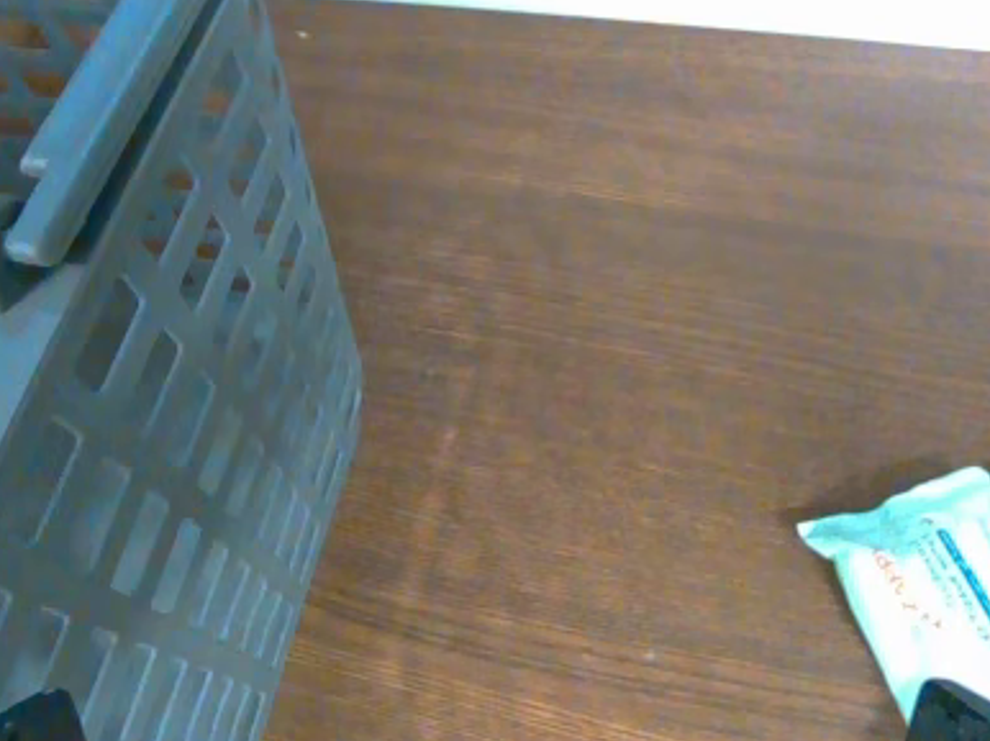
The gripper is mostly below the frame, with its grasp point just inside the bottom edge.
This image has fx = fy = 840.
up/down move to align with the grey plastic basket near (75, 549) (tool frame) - down by 0.034 metres
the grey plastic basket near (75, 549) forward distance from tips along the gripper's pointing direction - 0.088 metres
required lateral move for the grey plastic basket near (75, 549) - left
